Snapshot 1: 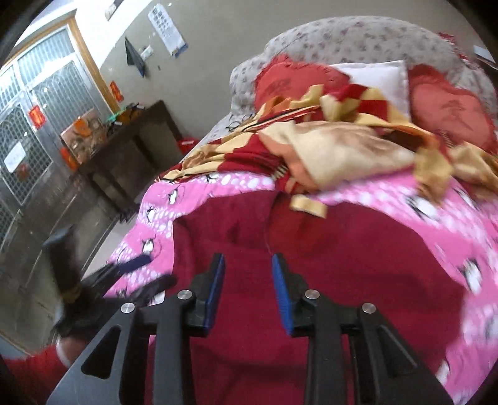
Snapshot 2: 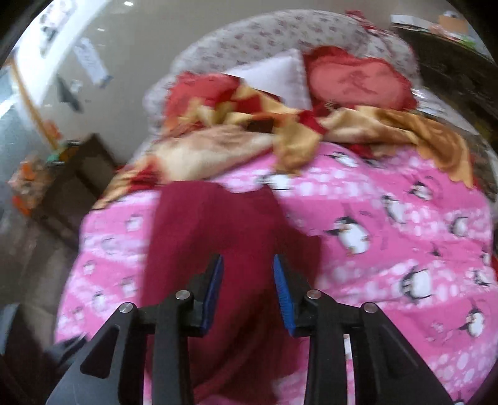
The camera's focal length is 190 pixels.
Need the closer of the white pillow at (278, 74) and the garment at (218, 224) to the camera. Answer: garment
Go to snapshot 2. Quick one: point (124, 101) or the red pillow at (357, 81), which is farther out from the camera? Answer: point (124, 101)
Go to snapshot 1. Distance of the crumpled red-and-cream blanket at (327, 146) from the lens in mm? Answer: 243
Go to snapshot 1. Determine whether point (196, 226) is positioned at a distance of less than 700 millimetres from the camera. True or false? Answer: True
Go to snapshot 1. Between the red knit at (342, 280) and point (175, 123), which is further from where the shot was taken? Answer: point (175, 123)
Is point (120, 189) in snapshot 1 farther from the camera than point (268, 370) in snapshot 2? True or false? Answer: True
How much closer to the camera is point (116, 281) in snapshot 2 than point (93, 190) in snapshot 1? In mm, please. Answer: 1366
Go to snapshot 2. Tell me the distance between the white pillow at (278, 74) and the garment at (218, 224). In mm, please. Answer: 618
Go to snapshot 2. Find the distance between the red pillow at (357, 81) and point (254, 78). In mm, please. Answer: 362
